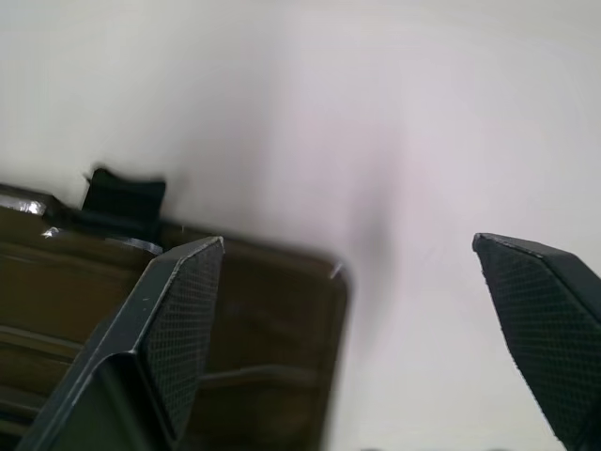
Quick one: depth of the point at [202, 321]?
The point at [202, 321] lies at roughly 8.4 centimeters from the camera.

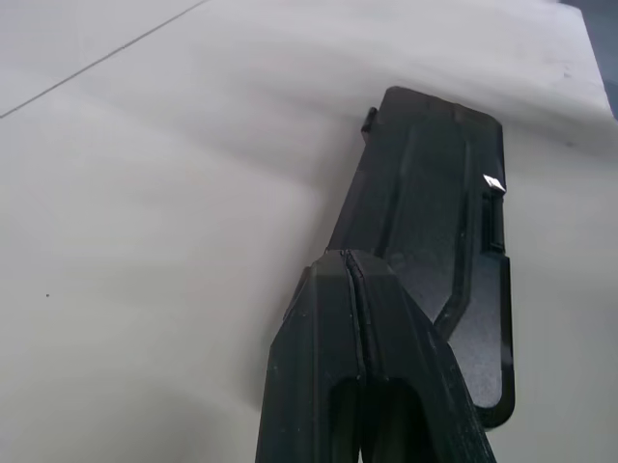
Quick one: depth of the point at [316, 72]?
The point at [316, 72] lies at roughly 29.7 centimeters from the camera.

